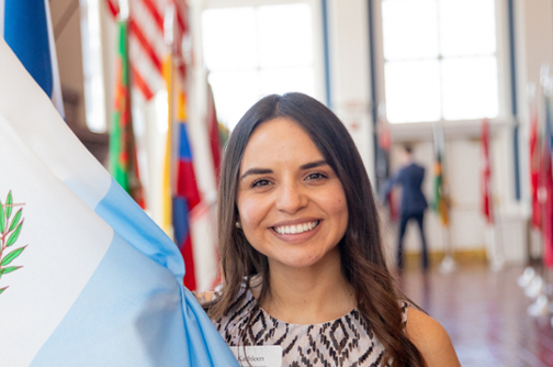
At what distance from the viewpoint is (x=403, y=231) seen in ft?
40.9

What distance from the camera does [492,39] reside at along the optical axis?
14.2 metres

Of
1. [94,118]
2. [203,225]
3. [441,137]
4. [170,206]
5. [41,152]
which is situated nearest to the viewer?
[41,152]

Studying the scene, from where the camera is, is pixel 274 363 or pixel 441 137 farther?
pixel 441 137

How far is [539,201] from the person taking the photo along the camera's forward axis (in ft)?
32.2

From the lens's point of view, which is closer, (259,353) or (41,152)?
(41,152)

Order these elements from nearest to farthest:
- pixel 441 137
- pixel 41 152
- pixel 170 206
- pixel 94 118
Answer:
pixel 41 152 → pixel 170 206 → pixel 94 118 → pixel 441 137

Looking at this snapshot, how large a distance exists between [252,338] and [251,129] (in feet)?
1.40

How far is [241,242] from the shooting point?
1676mm

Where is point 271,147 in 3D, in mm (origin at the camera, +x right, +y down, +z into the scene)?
(-11, -70, 1460)

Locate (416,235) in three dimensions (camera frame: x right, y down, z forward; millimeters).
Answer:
(2638, 997, 14211)

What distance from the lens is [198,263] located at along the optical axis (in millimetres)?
9772

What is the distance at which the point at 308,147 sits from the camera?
144 centimetres

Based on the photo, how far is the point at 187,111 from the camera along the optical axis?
4.83 metres

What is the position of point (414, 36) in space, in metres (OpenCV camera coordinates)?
(2.55, -2.72, 14.19)

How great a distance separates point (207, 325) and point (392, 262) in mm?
572

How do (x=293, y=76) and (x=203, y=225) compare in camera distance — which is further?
(x=293, y=76)

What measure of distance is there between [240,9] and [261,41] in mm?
729

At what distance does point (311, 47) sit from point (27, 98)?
1330 centimetres

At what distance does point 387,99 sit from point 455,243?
3007 millimetres

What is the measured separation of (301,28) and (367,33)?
1272 mm

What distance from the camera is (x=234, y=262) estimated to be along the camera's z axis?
1.67m

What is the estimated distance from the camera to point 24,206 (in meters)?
1.15
